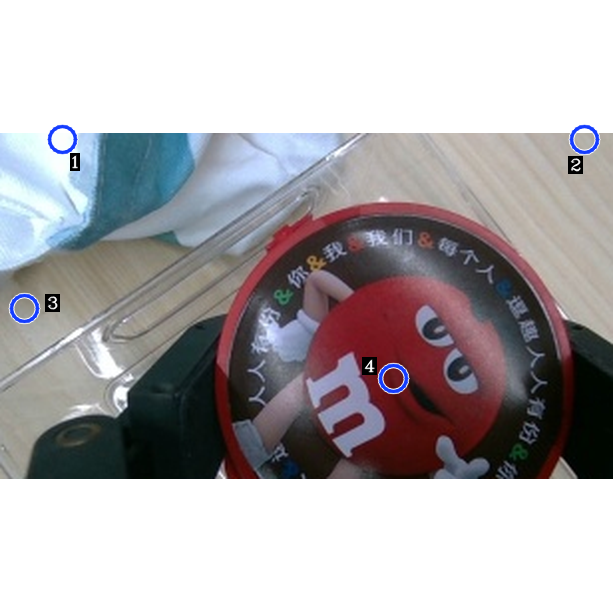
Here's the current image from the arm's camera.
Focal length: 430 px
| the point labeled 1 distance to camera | 6.1 in. |
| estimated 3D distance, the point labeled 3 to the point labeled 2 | 11.7 in. |
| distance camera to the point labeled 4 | 2.7 in. |
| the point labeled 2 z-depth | 9.0 in. |
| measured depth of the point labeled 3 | 8.1 in. |
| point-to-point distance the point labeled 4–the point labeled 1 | 5.8 in. |
